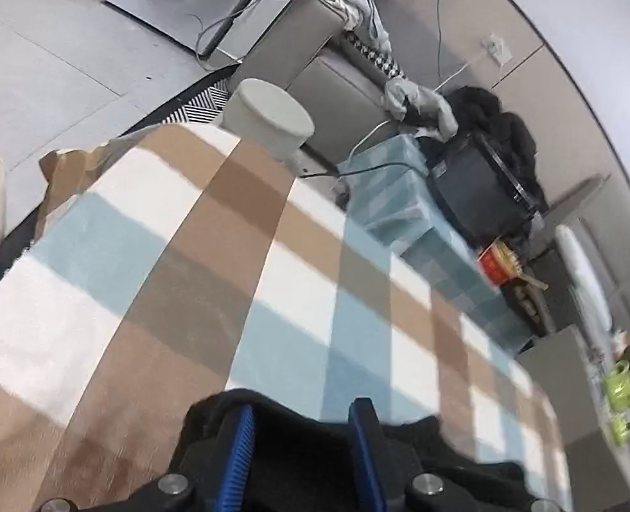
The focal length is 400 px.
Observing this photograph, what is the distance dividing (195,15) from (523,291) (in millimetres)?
1480

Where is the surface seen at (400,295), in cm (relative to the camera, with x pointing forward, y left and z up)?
(38.5, -8.4, -3.7)

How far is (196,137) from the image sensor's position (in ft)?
1.021

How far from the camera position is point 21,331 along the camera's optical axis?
13.7cm

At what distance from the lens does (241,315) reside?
9.21 inches

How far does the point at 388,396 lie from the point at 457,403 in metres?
0.109

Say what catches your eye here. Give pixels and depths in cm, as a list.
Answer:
- round white stool (268,115): 108.0 cm

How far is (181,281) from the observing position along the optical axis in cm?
21.7

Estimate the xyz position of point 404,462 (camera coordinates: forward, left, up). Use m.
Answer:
(0.074, -0.019, -0.042)

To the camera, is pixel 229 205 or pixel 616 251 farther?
pixel 616 251

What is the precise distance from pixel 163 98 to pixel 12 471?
4.272 feet

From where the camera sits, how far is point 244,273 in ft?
0.843

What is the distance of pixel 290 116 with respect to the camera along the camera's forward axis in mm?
1173

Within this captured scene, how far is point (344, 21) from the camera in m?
1.155

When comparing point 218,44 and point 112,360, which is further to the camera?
point 218,44

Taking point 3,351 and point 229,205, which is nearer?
point 3,351

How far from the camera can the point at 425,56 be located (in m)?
1.771

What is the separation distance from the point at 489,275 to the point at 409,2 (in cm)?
145.0
